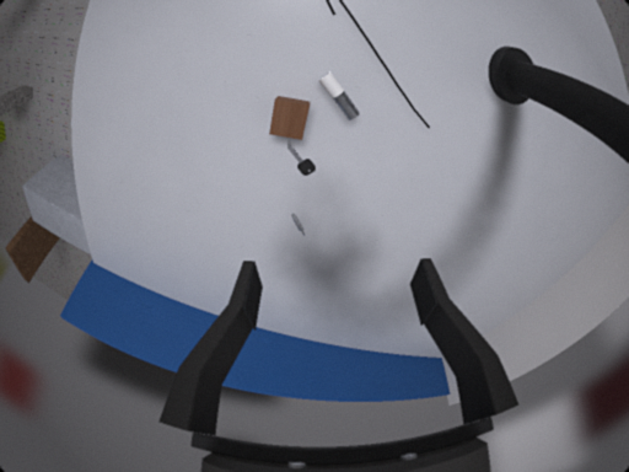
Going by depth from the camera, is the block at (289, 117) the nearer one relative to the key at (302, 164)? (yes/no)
yes

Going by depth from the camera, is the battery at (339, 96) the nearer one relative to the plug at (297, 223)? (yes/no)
yes

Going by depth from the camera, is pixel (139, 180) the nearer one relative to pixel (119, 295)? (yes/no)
yes

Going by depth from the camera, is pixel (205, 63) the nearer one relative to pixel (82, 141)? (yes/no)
yes

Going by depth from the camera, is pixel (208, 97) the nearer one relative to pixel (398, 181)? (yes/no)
yes

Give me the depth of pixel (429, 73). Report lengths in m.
The camera is 0.240 m from pixel (429, 73).

